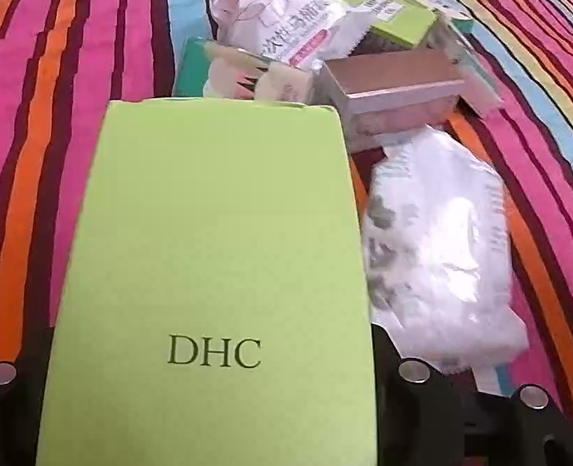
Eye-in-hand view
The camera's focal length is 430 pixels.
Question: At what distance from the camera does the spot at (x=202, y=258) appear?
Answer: 7.0 cm

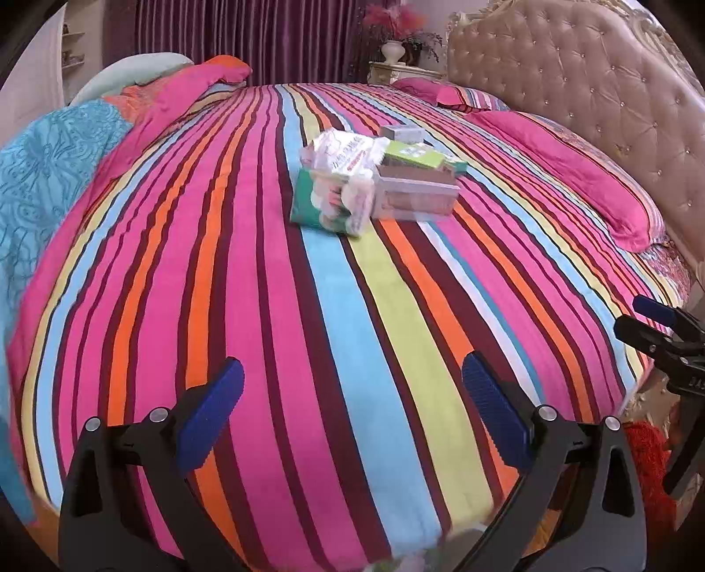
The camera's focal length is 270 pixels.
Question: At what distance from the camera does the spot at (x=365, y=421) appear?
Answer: 13.7 cm

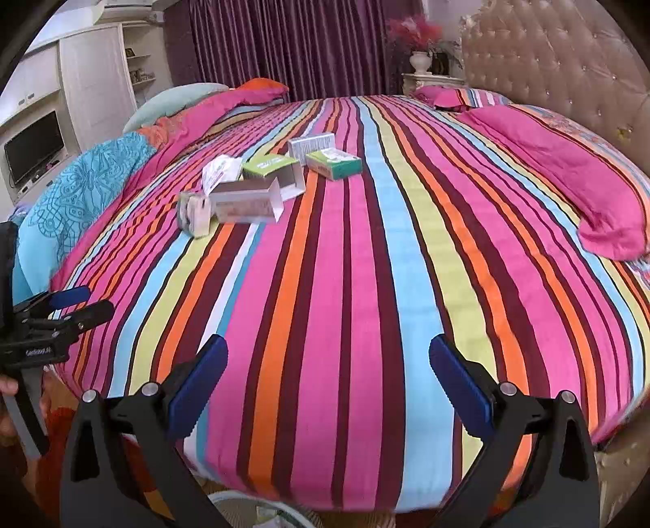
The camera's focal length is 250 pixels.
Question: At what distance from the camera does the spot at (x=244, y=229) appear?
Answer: 28.6 cm

